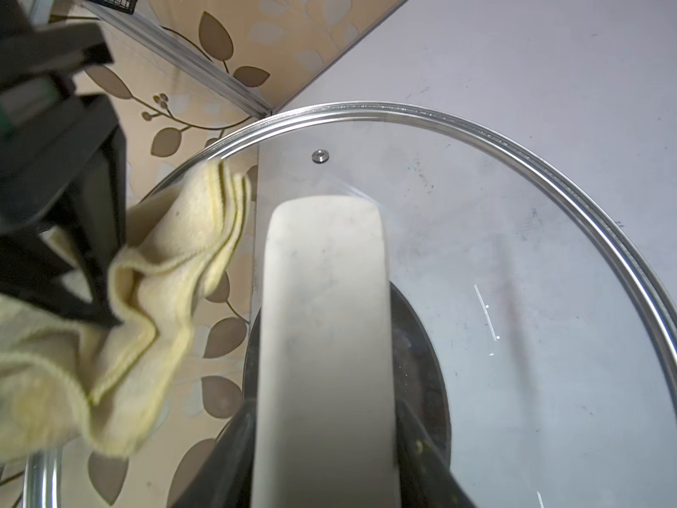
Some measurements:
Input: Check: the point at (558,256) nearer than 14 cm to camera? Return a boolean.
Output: false
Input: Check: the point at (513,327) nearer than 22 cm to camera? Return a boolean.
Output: false
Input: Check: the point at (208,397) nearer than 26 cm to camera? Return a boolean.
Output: false
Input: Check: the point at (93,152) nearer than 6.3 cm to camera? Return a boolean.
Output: false
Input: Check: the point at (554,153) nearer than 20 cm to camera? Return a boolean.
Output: false
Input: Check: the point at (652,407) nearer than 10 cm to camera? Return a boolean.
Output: false
